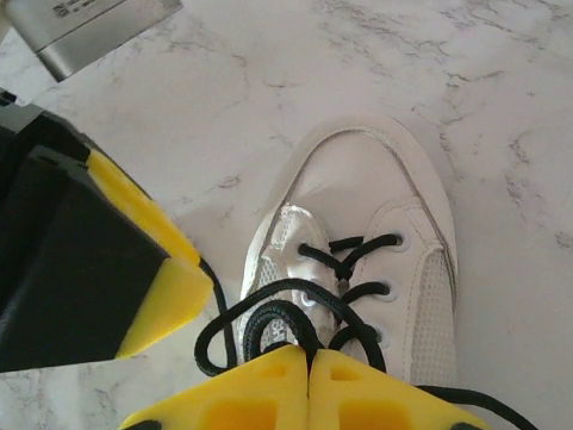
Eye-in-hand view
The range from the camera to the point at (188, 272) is 15.1cm.
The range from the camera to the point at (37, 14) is 12.2cm.
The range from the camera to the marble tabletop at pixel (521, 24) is 25.2cm.
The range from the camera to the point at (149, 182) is 28.8cm.
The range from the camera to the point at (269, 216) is 19.6cm.
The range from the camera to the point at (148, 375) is 22.9cm.
